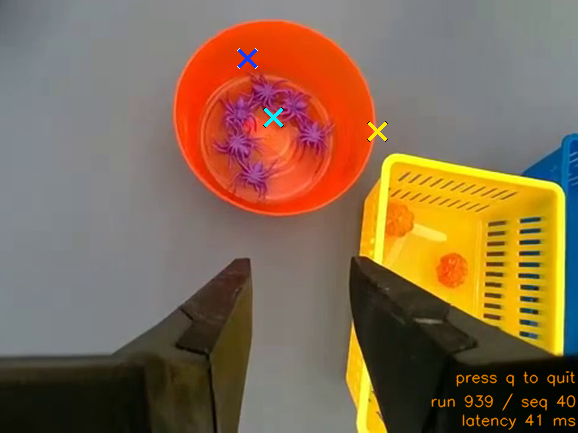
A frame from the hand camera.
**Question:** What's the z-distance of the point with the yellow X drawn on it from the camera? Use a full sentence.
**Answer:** The point with the yellow X drawn on it is at a depth of 285 millimeters.

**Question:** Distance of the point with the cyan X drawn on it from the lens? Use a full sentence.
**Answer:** The camera's distance to the point with the cyan X drawn on it comes out to 265 millimeters.

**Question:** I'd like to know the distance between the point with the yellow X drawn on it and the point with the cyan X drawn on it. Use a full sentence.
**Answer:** The estimated distance from the point with the cyan X drawn on it to the point with the yellow X drawn on it is 76 millimeters.

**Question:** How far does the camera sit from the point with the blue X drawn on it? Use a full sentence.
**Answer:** The point with the blue X drawn on it has a depth from the camera of 251 millimeters.

